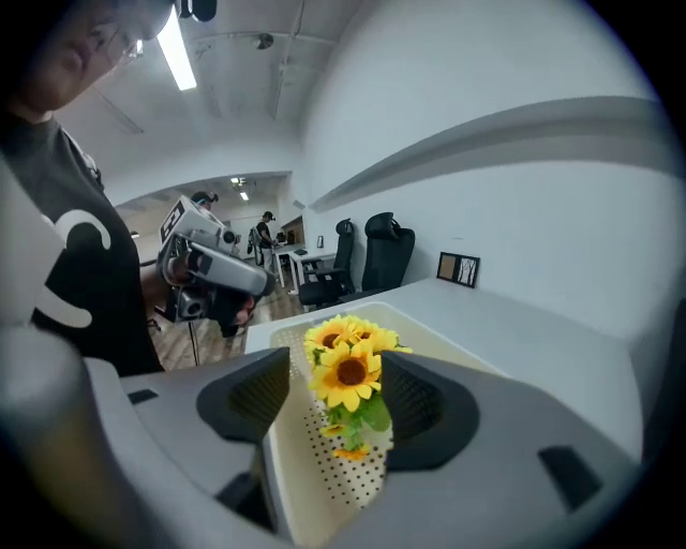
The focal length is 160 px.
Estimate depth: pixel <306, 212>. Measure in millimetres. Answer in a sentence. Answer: In camera coordinates, pixel <306, 212> has a depth of 2654 mm.
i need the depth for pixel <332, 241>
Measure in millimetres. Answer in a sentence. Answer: In camera coordinates, pixel <332, 241> has a depth of 2235 mm.
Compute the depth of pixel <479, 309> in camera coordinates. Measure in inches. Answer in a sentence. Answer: Along the camera's viewing axis, pixel <479, 309> is 19.1 in out.
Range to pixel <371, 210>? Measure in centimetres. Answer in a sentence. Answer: Pixel <371, 210> lies at roughly 130.8 cm from the camera.
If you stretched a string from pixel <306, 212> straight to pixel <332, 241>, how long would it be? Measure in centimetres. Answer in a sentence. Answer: As the crow flies, pixel <306, 212> to pixel <332, 241> is 86.8 cm.
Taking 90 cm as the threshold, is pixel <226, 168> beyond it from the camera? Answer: Yes
